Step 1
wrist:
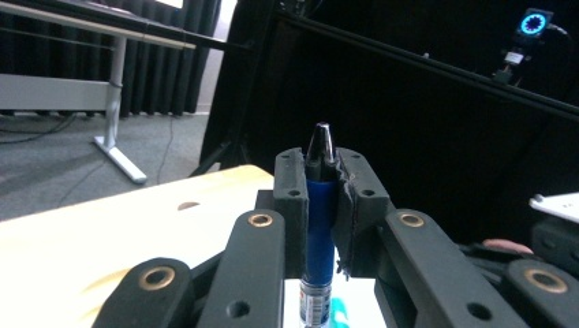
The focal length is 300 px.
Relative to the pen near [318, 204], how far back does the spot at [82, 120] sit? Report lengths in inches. about 71.6 inches
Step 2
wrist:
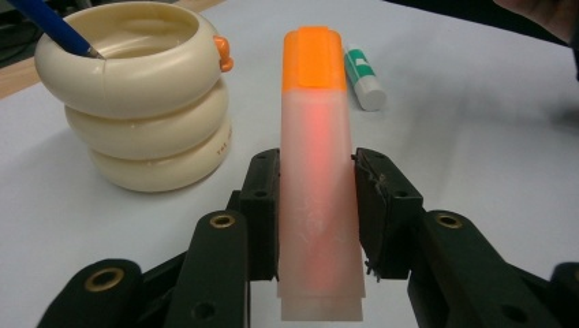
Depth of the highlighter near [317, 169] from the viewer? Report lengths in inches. about 3.4 inches
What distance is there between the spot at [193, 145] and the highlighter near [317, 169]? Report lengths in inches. about 5.0 inches
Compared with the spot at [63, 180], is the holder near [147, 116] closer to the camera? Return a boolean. true
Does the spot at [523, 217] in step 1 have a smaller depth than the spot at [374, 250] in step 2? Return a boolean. false
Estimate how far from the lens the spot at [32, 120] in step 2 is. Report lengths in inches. about 10.1 inches
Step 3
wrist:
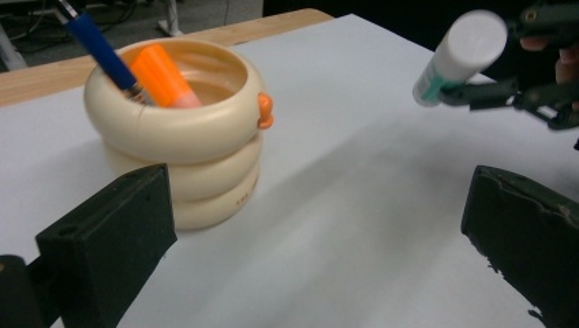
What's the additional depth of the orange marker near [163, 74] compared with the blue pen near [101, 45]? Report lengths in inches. about 1.8 inches
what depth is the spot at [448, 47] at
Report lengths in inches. about 6.3 inches
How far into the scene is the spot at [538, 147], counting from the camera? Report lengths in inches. about 14.0 inches
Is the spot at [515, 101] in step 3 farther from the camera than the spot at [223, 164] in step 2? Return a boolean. false
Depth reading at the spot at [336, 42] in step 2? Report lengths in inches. about 4.4 inches
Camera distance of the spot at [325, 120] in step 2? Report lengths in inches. about 3.7 inches
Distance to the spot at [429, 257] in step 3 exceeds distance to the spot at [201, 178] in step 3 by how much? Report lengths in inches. about 2.2 inches
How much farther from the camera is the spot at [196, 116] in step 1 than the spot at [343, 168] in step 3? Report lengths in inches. 93.2 inches
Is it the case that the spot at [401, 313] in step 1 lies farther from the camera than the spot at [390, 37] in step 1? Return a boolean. false
